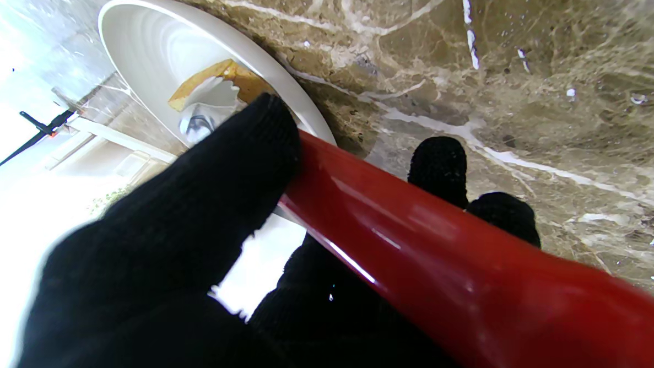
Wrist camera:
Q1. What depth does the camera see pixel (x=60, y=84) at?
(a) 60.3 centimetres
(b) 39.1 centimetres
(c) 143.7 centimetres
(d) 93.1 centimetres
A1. a

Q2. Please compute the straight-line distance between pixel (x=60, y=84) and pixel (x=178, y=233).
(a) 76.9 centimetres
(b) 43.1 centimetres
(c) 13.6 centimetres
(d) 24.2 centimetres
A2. a

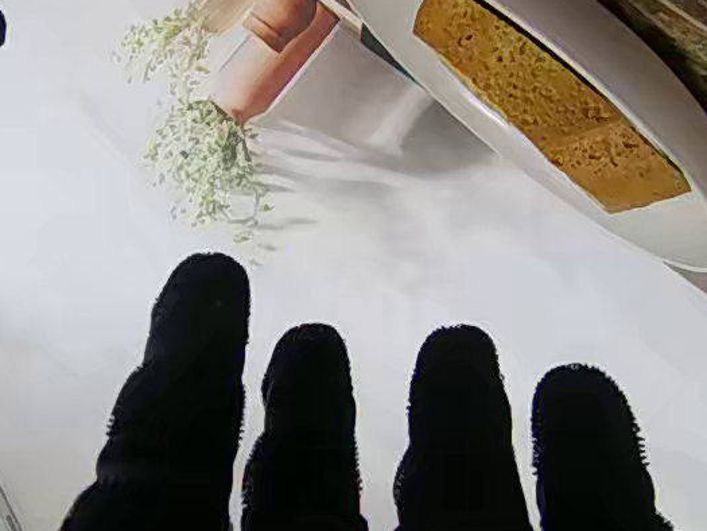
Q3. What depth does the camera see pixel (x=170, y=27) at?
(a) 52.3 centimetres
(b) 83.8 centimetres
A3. b

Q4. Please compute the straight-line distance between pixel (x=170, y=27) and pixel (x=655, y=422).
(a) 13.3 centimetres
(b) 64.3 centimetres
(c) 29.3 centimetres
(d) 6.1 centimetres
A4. b

